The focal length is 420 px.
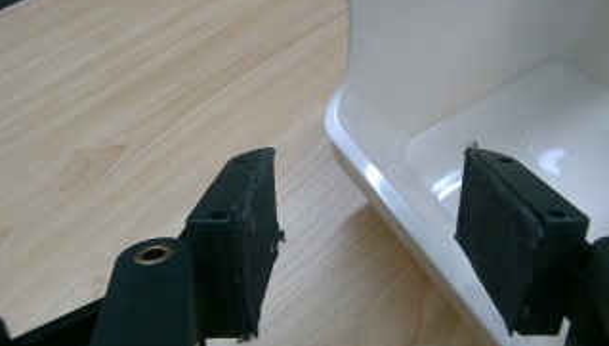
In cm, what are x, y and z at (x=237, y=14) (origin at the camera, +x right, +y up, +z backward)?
(-4.6, 11.0, -29.8)

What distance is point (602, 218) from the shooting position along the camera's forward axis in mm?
178

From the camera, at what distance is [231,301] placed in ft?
0.27

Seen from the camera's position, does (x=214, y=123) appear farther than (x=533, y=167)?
Yes

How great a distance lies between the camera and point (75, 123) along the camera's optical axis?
257 mm

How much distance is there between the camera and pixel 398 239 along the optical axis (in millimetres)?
187

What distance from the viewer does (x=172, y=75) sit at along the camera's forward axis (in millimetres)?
270

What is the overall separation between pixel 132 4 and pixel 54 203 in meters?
0.17

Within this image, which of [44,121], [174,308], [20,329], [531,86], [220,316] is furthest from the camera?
[44,121]

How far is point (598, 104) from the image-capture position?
21.2cm

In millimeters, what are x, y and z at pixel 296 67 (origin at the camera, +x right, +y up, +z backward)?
(-4, 65, -261)

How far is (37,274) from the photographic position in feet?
0.67

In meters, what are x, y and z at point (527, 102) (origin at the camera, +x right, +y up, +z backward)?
(0.123, 0.039, -0.219)

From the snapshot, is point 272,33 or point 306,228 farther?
point 272,33

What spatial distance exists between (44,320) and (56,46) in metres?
0.20

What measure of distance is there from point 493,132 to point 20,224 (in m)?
0.25

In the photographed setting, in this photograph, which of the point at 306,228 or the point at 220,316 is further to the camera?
the point at 306,228

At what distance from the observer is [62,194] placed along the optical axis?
0.23 metres

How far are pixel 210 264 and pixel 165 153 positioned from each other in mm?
167

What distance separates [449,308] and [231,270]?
121 millimetres

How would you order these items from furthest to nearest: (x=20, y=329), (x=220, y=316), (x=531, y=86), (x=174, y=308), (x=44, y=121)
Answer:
(x=44, y=121)
(x=531, y=86)
(x=20, y=329)
(x=220, y=316)
(x=174, y=308)

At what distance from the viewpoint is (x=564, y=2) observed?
20.6cm

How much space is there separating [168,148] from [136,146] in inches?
0.77
